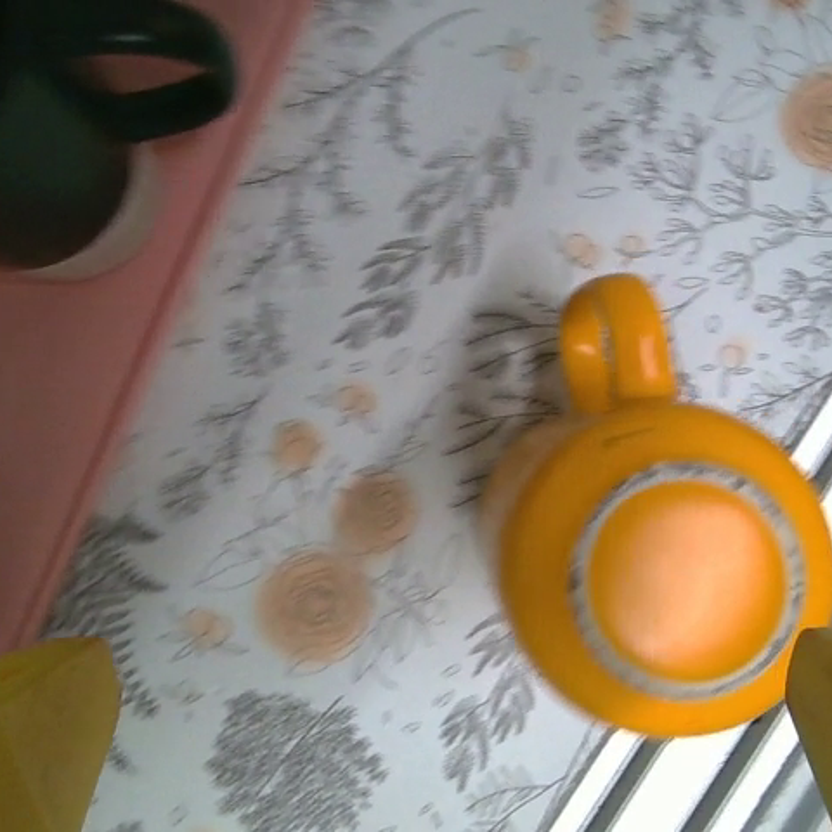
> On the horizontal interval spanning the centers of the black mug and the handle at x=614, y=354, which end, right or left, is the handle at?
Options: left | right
right
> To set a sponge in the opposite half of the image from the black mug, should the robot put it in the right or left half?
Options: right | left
right
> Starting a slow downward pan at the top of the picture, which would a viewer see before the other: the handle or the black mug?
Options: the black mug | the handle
the black mug
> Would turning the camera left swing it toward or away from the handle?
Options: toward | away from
away from
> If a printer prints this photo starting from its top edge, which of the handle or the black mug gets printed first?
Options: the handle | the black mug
the black mug
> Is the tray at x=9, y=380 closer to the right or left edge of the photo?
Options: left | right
left
